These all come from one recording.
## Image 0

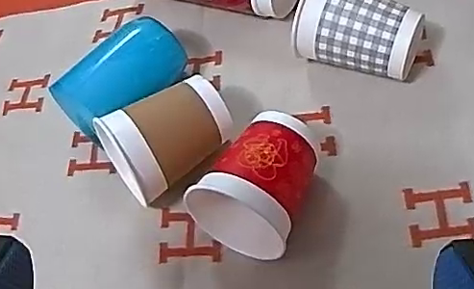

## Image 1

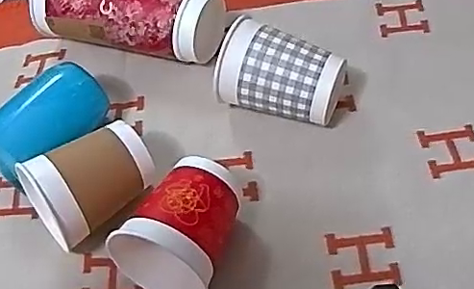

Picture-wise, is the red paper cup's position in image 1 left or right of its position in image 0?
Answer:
Left
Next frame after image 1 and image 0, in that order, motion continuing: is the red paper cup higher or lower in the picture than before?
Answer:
Higher
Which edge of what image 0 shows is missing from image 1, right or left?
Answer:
Left
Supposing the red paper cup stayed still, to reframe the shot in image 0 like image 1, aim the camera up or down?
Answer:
Up
